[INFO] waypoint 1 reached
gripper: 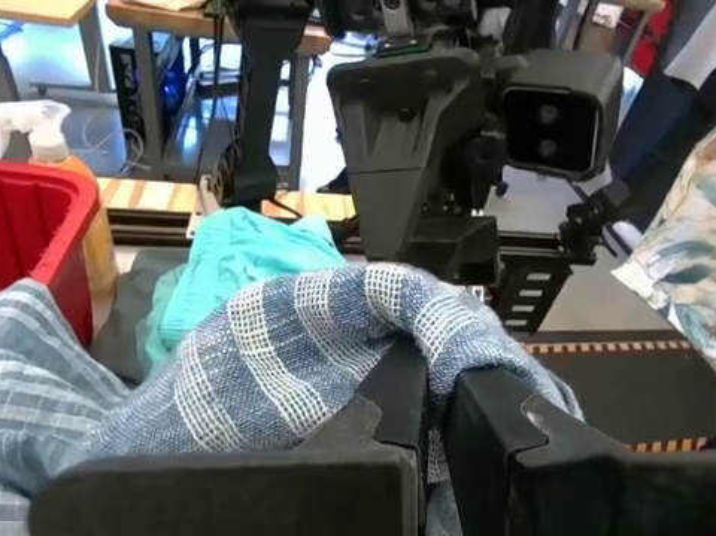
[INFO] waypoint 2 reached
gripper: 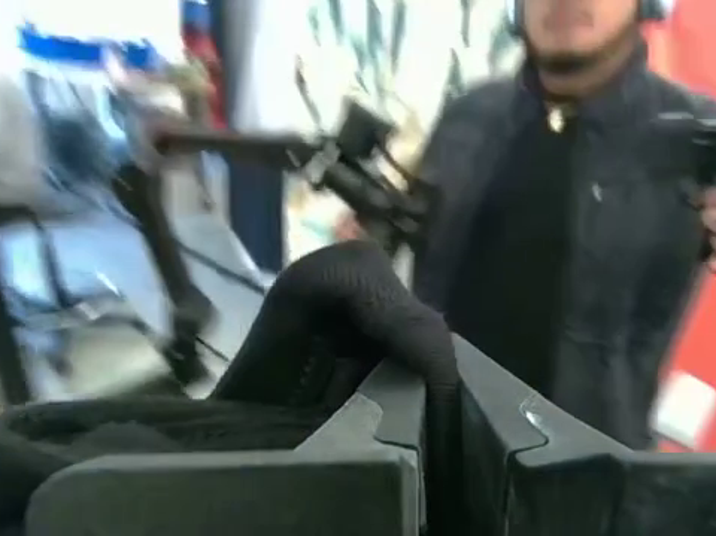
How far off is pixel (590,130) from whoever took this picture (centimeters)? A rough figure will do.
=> That's 56 cm.
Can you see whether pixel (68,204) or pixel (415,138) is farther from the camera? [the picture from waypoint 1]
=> That would be pixel (68,204).
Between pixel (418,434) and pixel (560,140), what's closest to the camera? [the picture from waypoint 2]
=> Pixel (418,434) is closer to the camera.
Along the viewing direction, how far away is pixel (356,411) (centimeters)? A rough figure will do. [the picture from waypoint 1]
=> The depth is 7 cm.
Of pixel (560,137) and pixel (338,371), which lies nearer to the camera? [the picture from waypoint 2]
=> It looks like pixel (338,371) is nearer.
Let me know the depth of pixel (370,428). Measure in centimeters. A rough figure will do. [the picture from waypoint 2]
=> I'd say 6 cm.
